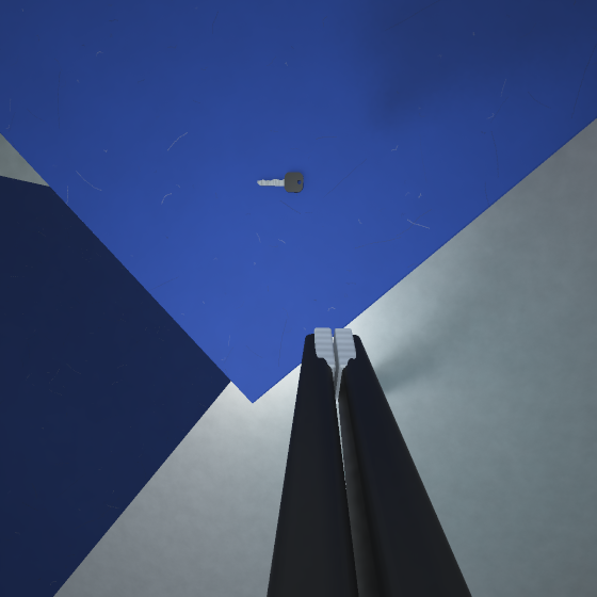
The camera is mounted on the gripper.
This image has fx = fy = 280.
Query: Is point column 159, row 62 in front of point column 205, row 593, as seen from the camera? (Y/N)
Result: Y
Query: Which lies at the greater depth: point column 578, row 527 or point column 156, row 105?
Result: point column 578, row 527
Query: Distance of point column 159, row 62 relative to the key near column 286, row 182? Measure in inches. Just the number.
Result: 6.8
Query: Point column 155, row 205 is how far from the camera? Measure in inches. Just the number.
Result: 12.0
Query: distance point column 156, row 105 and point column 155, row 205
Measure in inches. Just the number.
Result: 3.9
